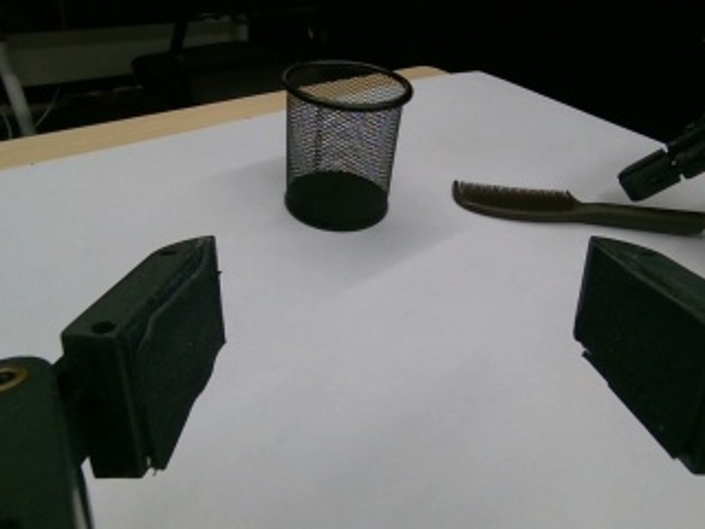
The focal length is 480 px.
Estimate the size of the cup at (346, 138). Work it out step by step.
Real size: about 12.7 cm
Opposite edges: (346, 62), (346, 230)
Apparent size = 230 - 62 = 168 px
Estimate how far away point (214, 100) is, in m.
1.047
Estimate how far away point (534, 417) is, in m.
0.252
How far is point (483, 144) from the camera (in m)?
0.511
